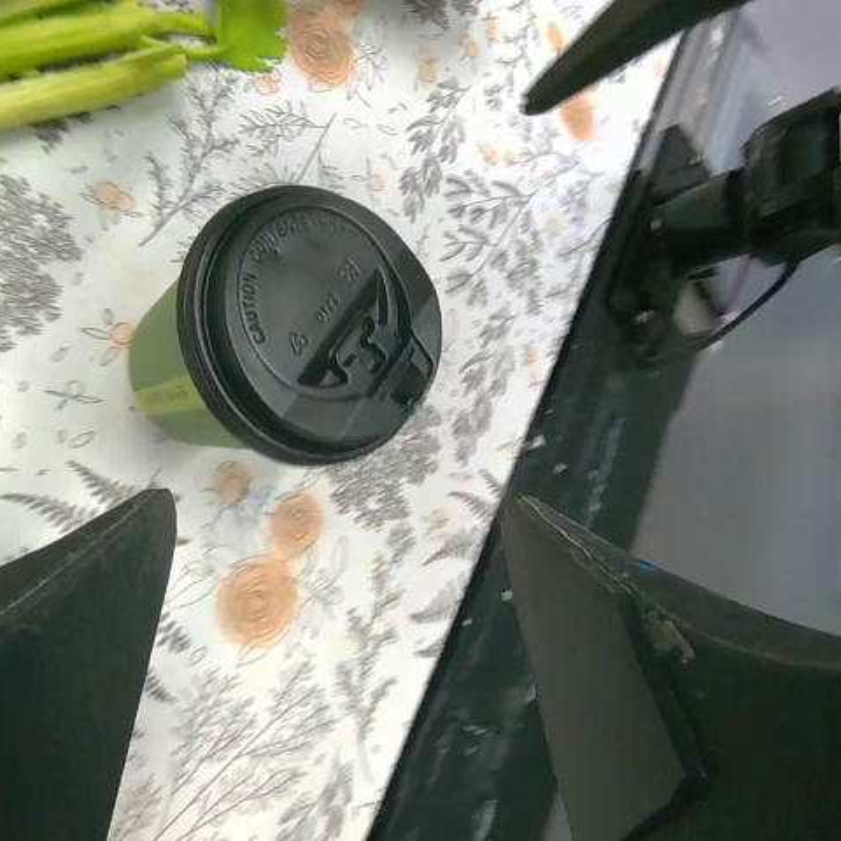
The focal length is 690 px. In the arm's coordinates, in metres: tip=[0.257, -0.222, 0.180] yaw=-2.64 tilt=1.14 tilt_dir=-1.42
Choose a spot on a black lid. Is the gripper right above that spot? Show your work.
Black lid: pixel (310, 310)
Spot straight below the gripper: (100, 515)
Offset right in the picture: about 0.023 m
Offset up in the picture: about 0.060 m
Picture right, in the arm's axes = (cos(yaw), sin(yaw)) = (cos(-2.64), sin(-2.64)) = (-0.877, -0.481)
Picture up, in the arm's axes = (-sin(yaw), cos(yaw)) = (0.481, -0.877)
Move = offset right * picture right + offset up * picture up = 0.023 * (-0.877, -0.481) + 0.060 * (0.481, -0.877) = (0.009, -0.064) m
Goal = tip + move = (0.257, -0.222) + (0.009, -0.064) = (0.266, -0.286) m
Distance to move = sqrt(0.009^2 + (-0.064)^2) = 0.065 m
Lined up (within 0.02 m)? 0.065 >= 0.02, so no
